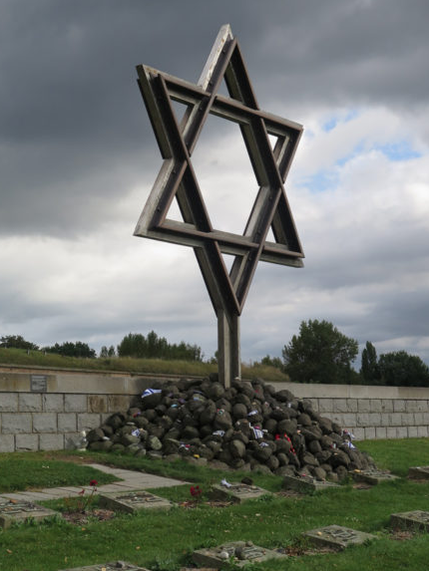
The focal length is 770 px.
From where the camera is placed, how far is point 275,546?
6381 mm

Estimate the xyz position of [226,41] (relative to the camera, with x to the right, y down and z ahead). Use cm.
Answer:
(22, -437, 1362)

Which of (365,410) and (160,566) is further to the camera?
(365,410)

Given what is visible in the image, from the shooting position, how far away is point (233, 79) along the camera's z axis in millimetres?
13716

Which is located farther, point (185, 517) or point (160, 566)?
point (185, 517)

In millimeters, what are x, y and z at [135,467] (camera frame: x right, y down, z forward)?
(-1048, 2404, 10197)

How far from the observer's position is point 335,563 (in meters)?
5.88

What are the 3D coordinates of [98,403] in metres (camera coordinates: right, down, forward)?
(-1.82, 1.84, 12.04)

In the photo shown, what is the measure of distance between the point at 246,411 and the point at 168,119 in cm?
475

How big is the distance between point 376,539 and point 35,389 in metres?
6.01

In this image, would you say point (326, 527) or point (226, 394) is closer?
point (326, 527)

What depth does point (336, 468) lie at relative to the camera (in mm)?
11488

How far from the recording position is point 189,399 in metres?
12.4

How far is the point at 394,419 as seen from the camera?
18719mm

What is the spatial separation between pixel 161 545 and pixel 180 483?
323cm

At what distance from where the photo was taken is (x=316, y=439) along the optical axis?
1202cm

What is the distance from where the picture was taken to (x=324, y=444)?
1205 cm

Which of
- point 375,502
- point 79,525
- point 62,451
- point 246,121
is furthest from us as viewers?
point 246,121

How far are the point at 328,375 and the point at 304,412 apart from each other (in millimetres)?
37866

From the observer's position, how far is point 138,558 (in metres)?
5.63

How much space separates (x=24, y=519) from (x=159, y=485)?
99.9 inches

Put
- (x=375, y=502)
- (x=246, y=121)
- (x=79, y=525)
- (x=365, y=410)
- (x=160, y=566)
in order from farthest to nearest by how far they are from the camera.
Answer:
(x=365, y=410) > (x=246, y=121) > (x=375, y=502) > (x=79, y=525) > (x=160, y=566)

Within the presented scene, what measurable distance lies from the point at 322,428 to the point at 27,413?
4887 mm
